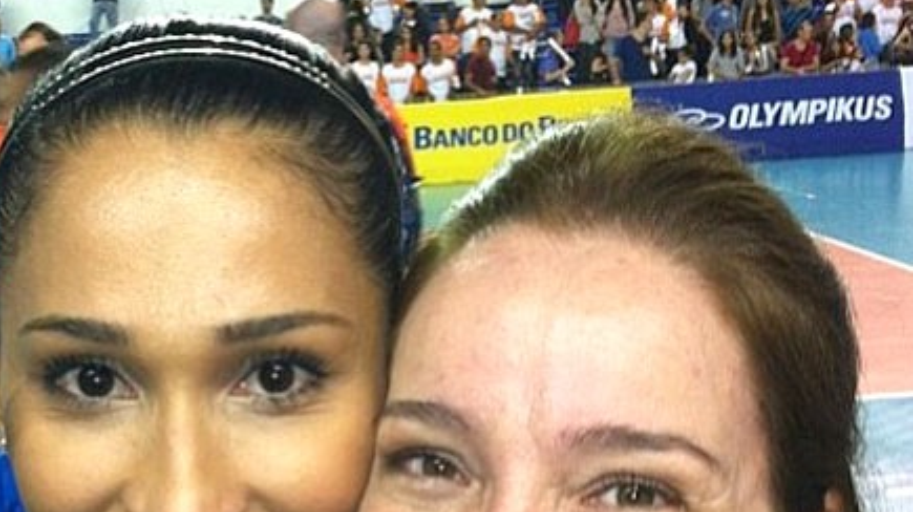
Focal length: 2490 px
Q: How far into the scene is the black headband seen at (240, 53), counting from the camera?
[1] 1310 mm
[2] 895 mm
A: [2] 895 mm
